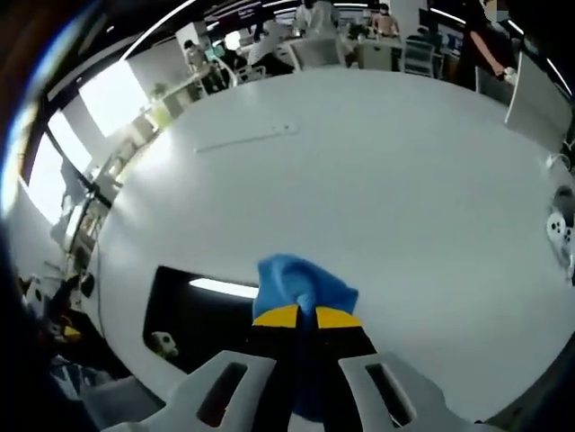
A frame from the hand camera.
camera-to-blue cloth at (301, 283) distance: 11.5 cm
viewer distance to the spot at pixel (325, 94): 50.0 cm
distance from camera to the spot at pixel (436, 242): 21.0 cm
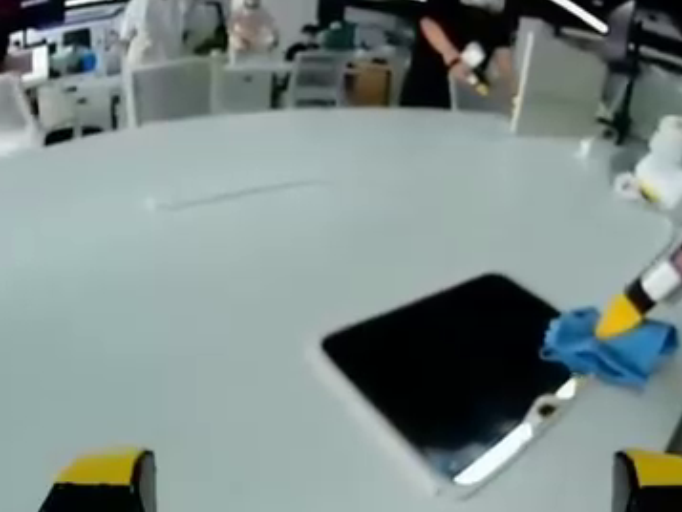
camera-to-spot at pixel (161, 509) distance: 18.2 cm
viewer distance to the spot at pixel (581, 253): 50.2 cm
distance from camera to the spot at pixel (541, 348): 31.7 cm
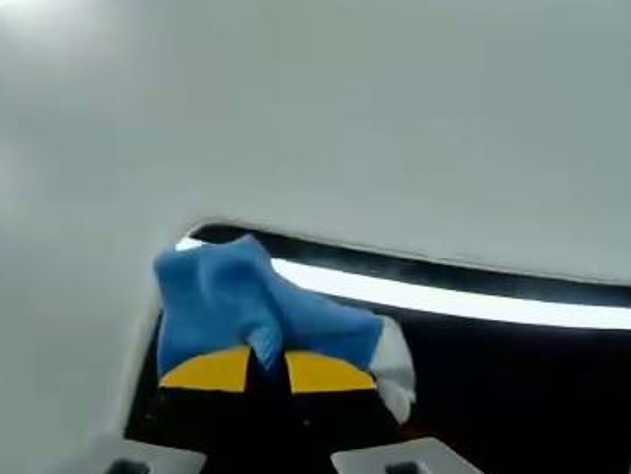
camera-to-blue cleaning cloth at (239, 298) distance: 11.8 cm
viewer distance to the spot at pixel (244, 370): 9.5 cm
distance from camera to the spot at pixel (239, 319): 11.6 cm
